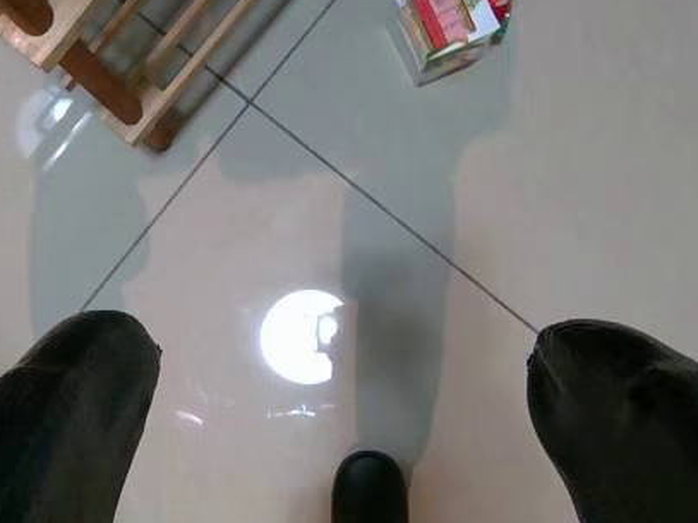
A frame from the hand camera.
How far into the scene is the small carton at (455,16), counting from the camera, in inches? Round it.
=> 24 in or so.
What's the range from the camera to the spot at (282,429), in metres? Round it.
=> Approximately 0.66 m.
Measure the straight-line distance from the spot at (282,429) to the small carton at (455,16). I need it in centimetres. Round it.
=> Just about 41 cm.
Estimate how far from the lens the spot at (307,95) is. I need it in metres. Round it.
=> Somewhere near 0.68 m.
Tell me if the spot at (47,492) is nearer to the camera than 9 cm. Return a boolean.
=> True
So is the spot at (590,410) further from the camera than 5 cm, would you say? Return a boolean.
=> True
